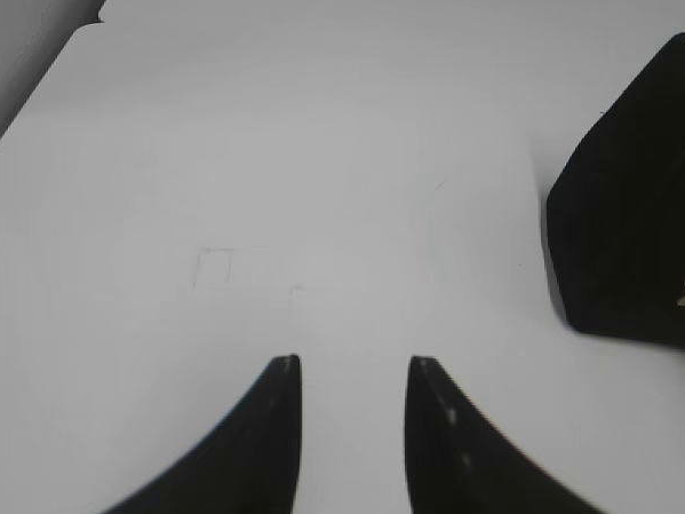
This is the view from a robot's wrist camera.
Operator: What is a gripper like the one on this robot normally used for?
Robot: Grasping and holding things
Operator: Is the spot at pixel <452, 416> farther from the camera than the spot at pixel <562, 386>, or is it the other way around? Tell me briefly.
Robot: Farther: the spot at pixel <562, 386>
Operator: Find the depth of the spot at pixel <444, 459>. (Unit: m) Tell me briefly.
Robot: 0.083 metres.
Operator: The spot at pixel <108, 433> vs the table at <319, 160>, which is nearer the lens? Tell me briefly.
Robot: The spot at pixel <108, 433>, I think.
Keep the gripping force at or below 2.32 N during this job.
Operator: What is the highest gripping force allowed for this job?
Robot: 2.32 N
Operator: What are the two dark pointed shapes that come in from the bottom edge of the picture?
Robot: The gripper's fingers
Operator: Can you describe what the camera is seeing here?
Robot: The view is mostly a plain, pale grey surface with a few faint marks on it. A black object with angled edges is partly in view on the right, and two dark, blurry shapes point inward from the bottom. Everything looks grey, with almost no colour.
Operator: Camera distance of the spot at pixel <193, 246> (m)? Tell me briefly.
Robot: 0.376 metres from the camera.
